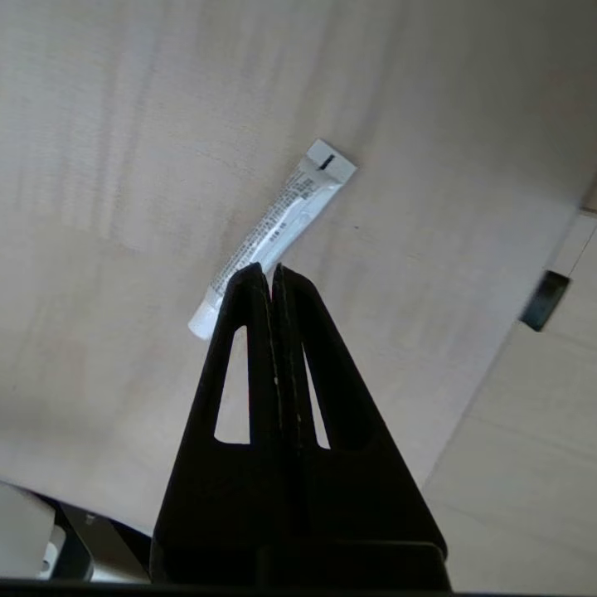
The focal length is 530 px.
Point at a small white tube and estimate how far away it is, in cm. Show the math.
Pixel: (272, 235)
Edges: (191, 329), (339, 151)
Span in pixels = sqrt((339 - 191)^2 + (329 - 151)^2) = 231 px
Real span: about 7.9 cm
Depth = focal length * real span / span in pixels = 530 * 7.9 / 231 = 18.1 cm
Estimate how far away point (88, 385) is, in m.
0.20
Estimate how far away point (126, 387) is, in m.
0.20
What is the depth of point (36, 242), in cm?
19.1
